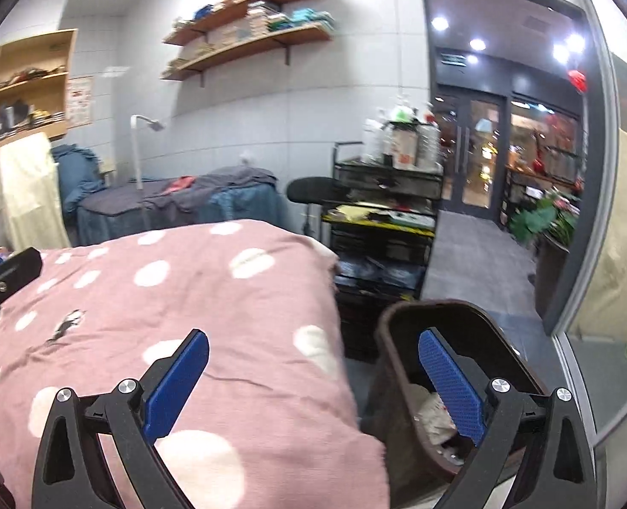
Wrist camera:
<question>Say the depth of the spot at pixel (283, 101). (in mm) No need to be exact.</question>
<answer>about 1261 millimetres</answer>
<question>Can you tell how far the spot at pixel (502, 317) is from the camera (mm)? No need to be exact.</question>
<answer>about 1310 millimetres</answer>
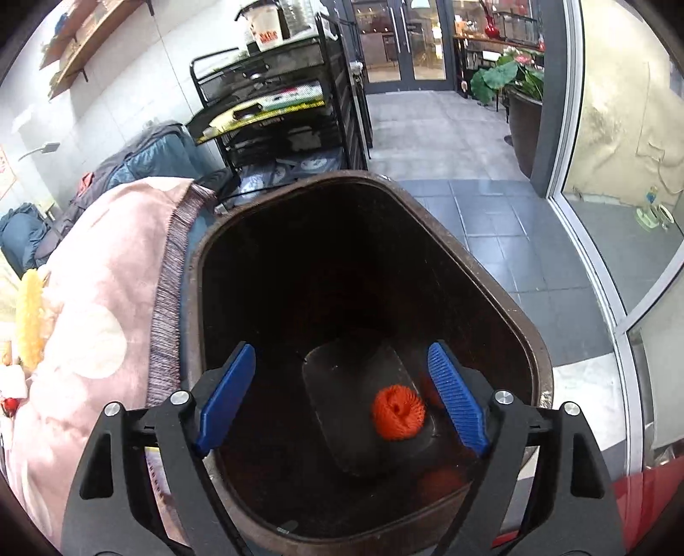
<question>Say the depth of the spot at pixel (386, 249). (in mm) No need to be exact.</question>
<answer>about 297 millimetres</answer>
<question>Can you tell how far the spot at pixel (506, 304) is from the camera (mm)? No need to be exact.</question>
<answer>about 143 millimetres</answer>
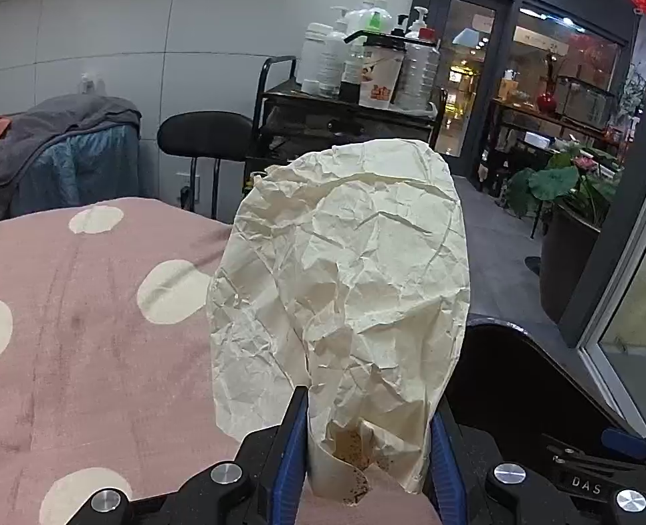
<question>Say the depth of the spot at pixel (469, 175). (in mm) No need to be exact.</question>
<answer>about 4248 millimetres</answer>
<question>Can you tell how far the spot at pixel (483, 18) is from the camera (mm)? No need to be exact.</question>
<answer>about 3525 millimetres</answer>
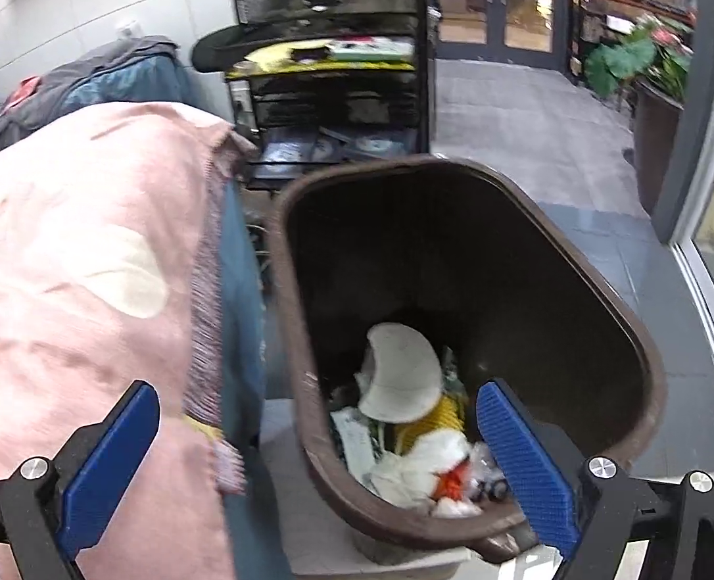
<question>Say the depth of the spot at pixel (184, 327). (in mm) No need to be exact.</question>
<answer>about 227 millimetres</answer>
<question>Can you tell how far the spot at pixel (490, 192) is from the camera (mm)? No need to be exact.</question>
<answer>about 341 millimetres</answer>
